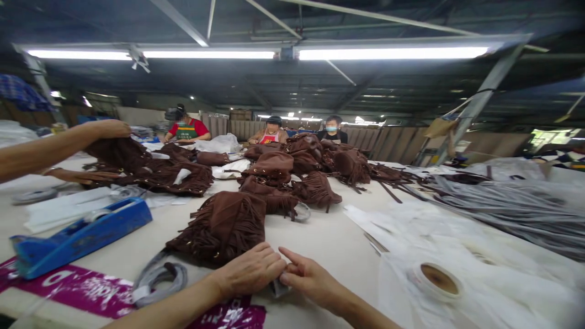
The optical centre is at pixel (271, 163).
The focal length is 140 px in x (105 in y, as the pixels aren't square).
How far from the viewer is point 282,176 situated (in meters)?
0.689

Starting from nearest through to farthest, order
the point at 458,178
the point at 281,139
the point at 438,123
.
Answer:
the point at 458,178
the point at 438,123
the point at 281,139

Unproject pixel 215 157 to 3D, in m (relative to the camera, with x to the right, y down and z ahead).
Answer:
(-0.417, -0.061, 1.067)

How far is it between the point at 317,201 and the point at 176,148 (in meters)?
1.076

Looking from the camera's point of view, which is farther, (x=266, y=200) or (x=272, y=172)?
(x=272, y=172)

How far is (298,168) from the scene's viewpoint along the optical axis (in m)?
0.961

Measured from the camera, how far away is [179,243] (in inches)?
14.15

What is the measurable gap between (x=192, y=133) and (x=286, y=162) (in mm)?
1781

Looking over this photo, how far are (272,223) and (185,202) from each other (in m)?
0.364

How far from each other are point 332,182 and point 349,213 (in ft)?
1.092

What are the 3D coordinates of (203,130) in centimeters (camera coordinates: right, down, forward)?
(-95.0, -60.5, 200.6)

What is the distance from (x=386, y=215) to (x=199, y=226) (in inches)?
26.67

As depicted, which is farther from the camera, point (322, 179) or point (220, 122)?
point (220, 122)

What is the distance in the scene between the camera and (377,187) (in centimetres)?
87.8

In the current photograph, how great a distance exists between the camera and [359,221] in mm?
524

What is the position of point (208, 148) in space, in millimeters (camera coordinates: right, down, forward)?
(-620, -190, 1407)

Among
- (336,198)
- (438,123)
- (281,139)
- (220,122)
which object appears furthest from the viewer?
(220,122)

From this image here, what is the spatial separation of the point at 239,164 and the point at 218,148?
0.599m

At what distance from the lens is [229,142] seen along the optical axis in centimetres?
165.7

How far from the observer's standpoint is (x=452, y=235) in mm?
458

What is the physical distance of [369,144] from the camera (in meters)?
6.888

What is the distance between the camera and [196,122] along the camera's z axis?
6.417 feet

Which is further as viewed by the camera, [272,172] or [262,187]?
[272,172]
